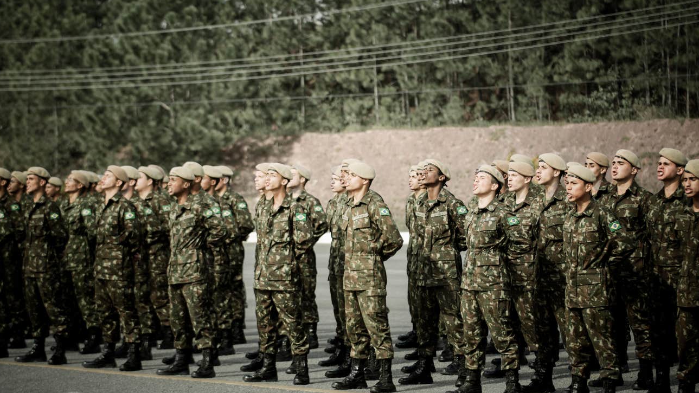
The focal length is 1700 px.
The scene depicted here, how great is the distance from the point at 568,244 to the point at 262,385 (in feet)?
12.5

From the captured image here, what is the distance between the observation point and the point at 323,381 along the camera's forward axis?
17.7m

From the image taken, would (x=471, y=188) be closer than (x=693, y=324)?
No

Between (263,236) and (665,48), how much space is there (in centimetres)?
5645

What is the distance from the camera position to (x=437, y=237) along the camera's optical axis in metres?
18.3

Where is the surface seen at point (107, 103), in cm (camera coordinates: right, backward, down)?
(-1118, -7839, -431)

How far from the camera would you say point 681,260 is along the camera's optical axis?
54.8ft

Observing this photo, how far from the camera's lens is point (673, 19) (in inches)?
2767

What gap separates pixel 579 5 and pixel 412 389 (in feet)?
212

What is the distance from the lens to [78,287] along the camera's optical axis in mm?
21676

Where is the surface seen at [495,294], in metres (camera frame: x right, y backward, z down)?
(1.34, -15.59, 0.90)

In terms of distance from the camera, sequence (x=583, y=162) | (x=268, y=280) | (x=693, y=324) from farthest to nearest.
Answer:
(x=583, y=162) > (x=268, y=280) > (x=693, y=324)

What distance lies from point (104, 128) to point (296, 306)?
60910 millimetres

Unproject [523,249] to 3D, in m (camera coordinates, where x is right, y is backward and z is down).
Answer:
(1.76, -17.19, 0.54)

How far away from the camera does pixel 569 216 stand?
50.4 ft

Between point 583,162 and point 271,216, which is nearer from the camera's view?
point 271,216

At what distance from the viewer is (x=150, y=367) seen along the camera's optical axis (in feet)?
64.1

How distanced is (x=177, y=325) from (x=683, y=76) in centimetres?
5565

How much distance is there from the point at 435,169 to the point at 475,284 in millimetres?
3215

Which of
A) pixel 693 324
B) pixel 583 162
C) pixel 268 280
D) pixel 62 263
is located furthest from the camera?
pixel 583 162

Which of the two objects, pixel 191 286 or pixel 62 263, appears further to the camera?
pixel 62 263

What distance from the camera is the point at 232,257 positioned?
22.7 meters

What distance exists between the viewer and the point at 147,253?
21.1m
